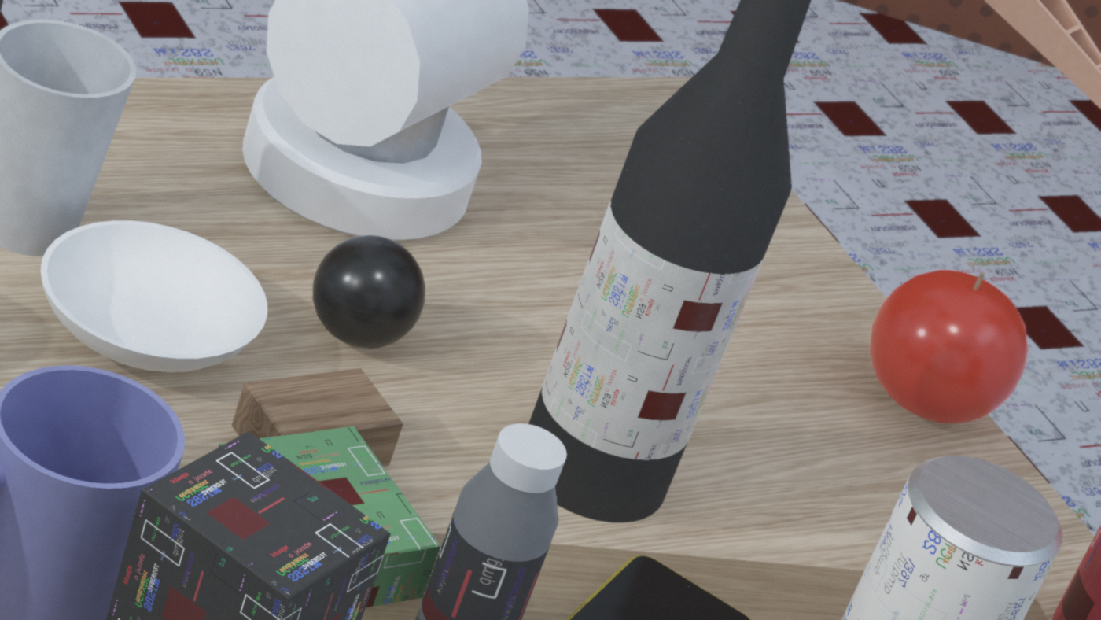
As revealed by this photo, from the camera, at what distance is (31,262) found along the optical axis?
1.331m

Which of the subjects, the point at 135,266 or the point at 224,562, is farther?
the point at 135,266

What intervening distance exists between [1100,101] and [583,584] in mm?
324

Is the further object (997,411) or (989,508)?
(997,411)

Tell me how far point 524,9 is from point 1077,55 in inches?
14.03

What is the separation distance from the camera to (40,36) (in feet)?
4.344

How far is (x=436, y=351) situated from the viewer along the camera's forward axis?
4.504 ft

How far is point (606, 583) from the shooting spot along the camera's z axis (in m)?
1.245

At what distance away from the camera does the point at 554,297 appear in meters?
1.447

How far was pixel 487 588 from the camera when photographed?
114.9cm

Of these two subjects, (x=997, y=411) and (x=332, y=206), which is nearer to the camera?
(x=332, y=206)

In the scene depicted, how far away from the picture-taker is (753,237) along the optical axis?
121.5 cm

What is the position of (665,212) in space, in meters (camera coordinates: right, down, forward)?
(0.052, -0.044, 1.206)

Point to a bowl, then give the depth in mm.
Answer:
[152,295], 1332 mm

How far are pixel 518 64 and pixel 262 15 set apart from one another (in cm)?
30.3

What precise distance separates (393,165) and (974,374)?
0.328 meters

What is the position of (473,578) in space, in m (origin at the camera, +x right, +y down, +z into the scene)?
(-0.033, 0.115, 1.149)

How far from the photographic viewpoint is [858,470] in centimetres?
139.8

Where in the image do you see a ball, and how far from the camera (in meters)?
(369, 291), 1.318 meters
